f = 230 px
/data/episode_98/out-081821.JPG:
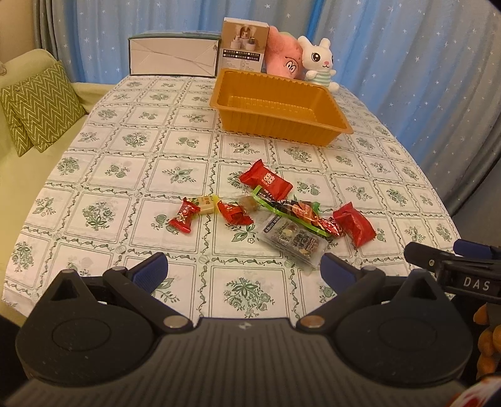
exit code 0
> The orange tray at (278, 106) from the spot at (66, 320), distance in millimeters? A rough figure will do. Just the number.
577
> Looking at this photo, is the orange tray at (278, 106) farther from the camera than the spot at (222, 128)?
yes
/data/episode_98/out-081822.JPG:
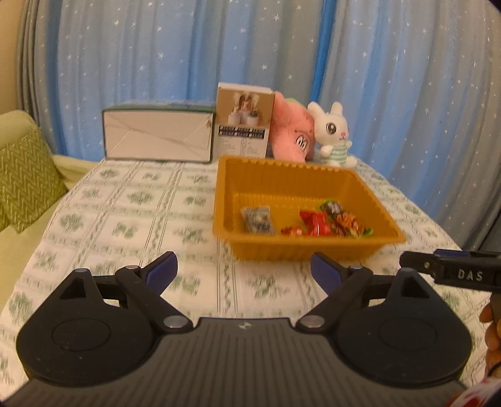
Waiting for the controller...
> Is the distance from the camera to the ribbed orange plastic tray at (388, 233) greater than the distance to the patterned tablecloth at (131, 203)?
no
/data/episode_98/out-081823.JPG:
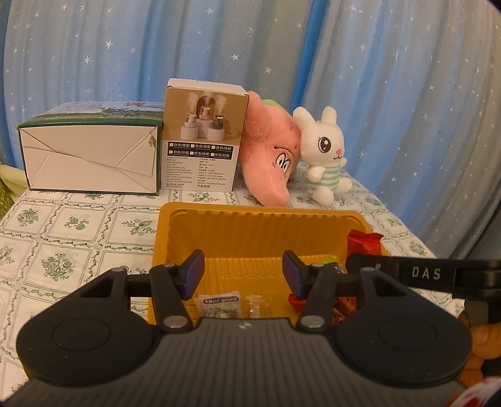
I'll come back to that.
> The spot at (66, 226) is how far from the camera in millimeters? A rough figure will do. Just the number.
269
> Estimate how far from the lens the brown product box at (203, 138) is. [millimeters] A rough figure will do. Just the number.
373
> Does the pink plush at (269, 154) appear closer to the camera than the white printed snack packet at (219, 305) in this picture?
no
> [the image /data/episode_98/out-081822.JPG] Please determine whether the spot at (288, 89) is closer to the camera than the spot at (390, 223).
no
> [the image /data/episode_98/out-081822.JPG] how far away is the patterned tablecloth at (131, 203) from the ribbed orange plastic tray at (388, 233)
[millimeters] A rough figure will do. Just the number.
424
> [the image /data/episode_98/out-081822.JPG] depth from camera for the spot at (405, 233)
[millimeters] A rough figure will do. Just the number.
396
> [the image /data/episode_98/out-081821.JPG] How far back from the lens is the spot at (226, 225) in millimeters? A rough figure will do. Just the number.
298
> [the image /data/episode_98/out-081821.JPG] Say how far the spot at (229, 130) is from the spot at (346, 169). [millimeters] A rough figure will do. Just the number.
239
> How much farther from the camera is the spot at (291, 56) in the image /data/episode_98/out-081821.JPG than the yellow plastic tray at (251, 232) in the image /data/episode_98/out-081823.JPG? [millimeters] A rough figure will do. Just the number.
338
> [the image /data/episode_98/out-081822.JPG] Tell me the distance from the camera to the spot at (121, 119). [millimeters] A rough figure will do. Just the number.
472
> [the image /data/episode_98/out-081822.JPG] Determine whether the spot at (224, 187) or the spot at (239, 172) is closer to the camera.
spot at (224, 187)
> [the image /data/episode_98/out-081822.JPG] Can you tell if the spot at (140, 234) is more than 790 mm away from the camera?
no
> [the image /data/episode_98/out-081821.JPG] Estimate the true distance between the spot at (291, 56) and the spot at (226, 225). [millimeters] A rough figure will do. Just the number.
599
